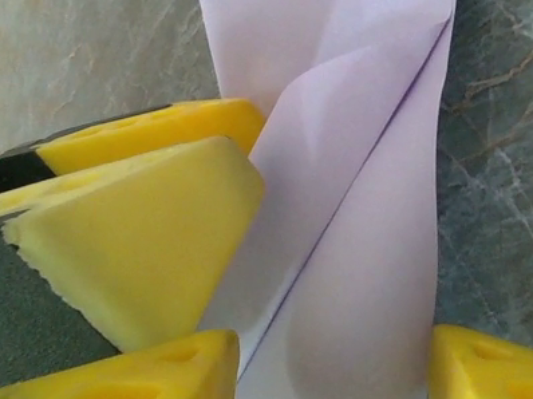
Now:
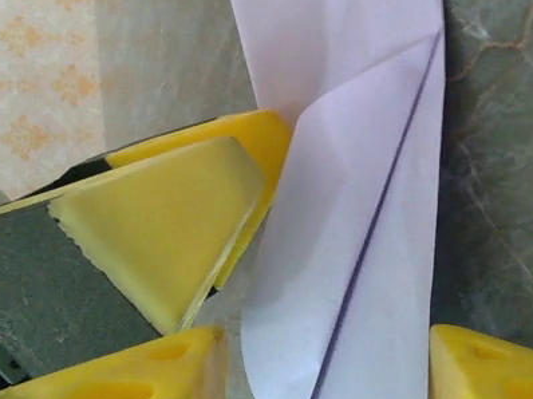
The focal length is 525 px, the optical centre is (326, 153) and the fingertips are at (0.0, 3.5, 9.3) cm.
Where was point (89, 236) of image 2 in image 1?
[60, 266]
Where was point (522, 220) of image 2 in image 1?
out of view
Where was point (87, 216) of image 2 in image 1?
[58, 240]
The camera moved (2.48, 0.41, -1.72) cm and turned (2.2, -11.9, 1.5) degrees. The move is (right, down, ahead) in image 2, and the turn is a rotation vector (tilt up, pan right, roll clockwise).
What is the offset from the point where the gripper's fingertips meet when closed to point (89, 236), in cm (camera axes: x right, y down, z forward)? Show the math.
Match in image 1: (60, 266)
Lens distortion: small
Corrected for the turn = (60, 266) rotated by (-2.2, 11.9, -1.5) degrees = (187, 283)
Disparity in x = 187 - 89 = 98 px
Pixels from centre = 187 - 326 = -139 px
Depth = (focal length * move right - pixels from centre * move ahead) / disparity = (525 * 2.48 - (-139) * (-1.72)) / 98 = (1302 - 239.08) / 98 = 1062.92 / 98 = 10.8 cm
Right of the camera = (x - centre x) * depth / focal length = (89 - 326) * 10.8 / 525 = -4.9 cm
Down from the camera = (y - centre y) * depth / focal length = (236 - 153) * 10.8 / 525 = 1.7 cm
From the fingertips = (right, down, depth) - fingertips = (-4.9, 1.7, 10.8) - (0.0, 3.5, 9.3) = (-4.9, -1.8, 1.5) cm
Would the fingertips close on that exact spot? no
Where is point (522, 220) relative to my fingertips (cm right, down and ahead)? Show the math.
Match in image 1: out of view, so can't triangulate
Depth by eye: about 9.3 cm
Right of the camera = (x - centre x) * depth / focal length = (522 - 326) * 9.3 / 525 = 3.5 cm
Down from the camera = (y - centre y) * depth / focal length = (220 - 153) * 9.3 / 525 = 1.2 cm
From the fingertips = (right, down, depth) - fingertips = (3.5, 1.2, 9.3) - (0.0, 3.5, 9.3) = (3.5, -2.3, 0.0) cm
Would the fingertips close on that exact spot? no
